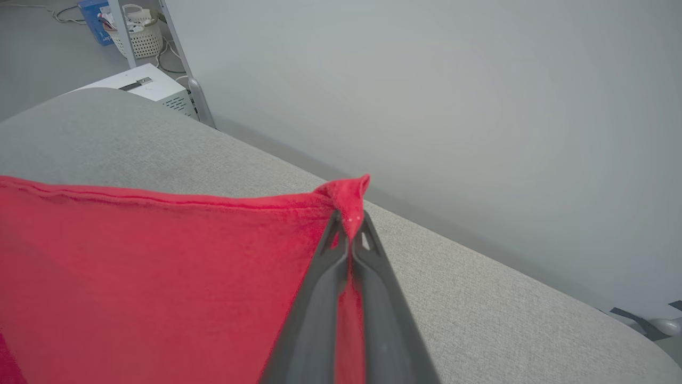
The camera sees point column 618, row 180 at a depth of 0.316m.
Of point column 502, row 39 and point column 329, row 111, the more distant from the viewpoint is point column 329, row 111.
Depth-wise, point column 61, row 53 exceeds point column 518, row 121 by 1.072m.
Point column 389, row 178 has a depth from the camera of 0.552m.
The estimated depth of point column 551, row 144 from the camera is 0.337m.
